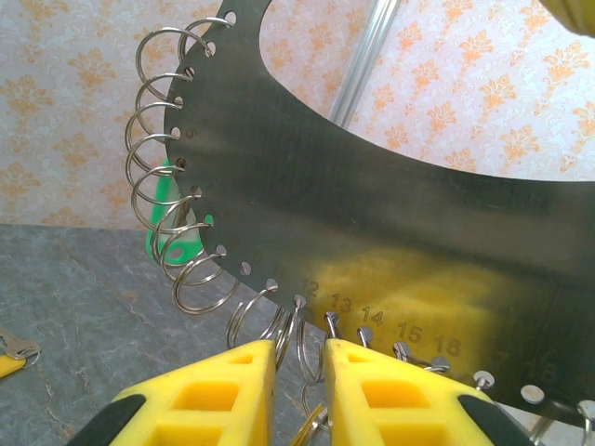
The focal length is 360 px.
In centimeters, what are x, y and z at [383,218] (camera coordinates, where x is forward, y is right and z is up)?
(9.0, 2.0, 0.0)

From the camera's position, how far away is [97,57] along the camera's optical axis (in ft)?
1.669

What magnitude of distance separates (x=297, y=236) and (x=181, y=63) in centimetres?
6.2

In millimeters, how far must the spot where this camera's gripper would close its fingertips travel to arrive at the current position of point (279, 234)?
33

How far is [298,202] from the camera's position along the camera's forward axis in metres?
0.099

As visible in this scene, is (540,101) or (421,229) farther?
(540,101)

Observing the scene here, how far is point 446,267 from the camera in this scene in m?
0.084

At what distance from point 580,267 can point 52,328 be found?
427mm

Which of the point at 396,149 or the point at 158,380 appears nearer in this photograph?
the point at 158,380

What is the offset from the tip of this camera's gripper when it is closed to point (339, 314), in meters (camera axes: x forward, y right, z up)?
(0.005, 0.010, 0.010)

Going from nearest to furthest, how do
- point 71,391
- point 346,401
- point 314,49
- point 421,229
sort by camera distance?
point 346,401 → point 421,229 → point 71,391 → point 314,49

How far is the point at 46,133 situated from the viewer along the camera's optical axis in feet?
1.697

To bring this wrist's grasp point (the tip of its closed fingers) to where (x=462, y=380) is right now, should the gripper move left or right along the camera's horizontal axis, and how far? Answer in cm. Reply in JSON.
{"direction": "right", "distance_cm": 3.8}

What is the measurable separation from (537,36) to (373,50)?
30.7 centimetres

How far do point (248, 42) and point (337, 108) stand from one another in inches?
28.48

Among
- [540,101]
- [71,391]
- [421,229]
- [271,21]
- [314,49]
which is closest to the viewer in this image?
[421,229]

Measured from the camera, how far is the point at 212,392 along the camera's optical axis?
72mm

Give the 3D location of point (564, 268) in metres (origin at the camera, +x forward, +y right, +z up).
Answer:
(0.073, 0.054, -0.010)

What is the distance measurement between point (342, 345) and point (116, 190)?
0.623 meters

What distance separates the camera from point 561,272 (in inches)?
2.90

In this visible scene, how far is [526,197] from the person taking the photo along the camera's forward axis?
7.5cm

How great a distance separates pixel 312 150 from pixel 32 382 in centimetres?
34.4

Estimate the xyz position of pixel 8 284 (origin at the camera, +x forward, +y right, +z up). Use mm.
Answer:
(388, -315, -70)

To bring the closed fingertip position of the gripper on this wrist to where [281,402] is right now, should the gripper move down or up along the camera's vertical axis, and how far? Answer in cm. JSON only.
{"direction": "down", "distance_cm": 15.7}

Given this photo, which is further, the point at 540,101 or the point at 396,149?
the point at 396,149

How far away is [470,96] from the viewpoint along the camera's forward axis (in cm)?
60.7

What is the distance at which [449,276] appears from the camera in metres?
0.084
